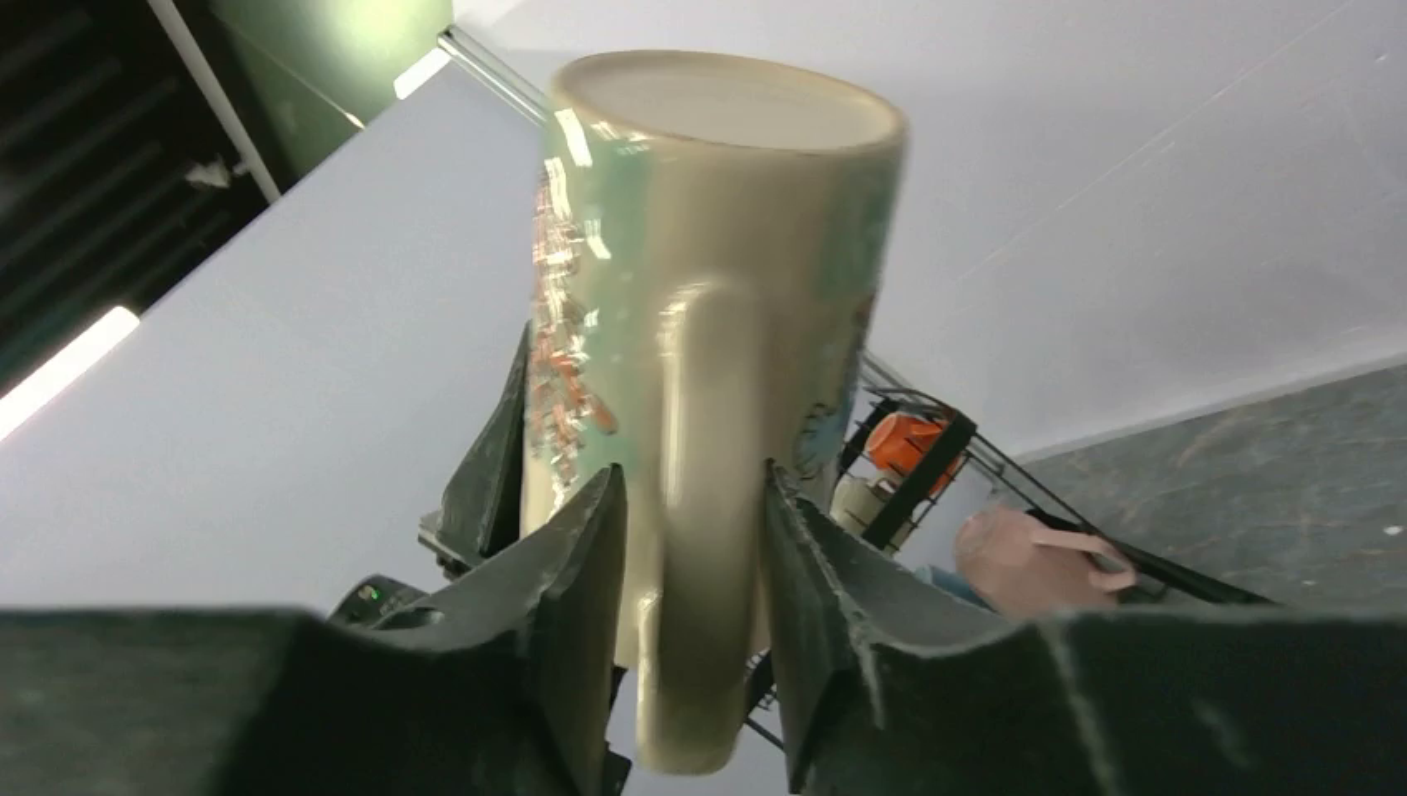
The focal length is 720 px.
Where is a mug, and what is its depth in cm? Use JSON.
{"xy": [720, 156], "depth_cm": 12.1}
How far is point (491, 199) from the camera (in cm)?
91.1
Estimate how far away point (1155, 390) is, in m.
0.716
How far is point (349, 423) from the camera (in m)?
0.810
